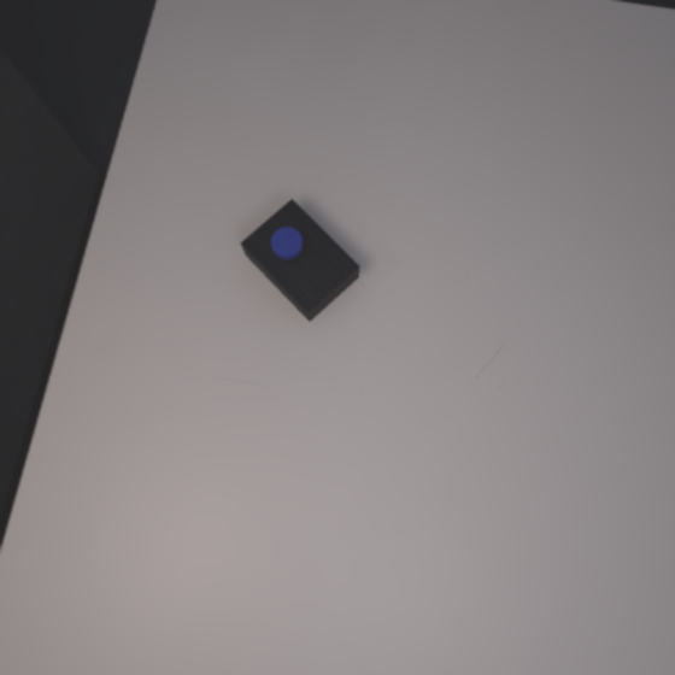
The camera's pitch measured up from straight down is 13 degrees.
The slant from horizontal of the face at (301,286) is 0 degrees.
